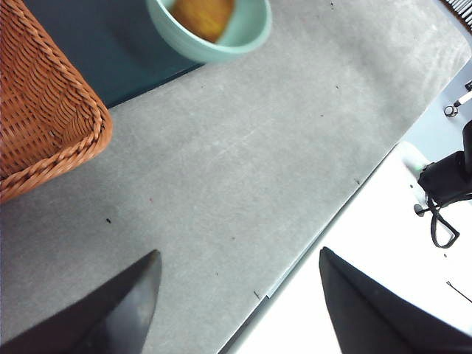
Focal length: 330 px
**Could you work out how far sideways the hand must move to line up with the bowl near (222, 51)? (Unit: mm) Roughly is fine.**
left 20

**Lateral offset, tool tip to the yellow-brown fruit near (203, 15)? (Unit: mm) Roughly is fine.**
left 44

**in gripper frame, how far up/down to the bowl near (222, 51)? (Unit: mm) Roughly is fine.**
up 71

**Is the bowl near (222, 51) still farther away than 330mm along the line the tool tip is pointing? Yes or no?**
No.

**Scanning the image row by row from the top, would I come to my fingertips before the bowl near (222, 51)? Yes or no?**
No.

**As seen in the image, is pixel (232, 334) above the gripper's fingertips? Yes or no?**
No.

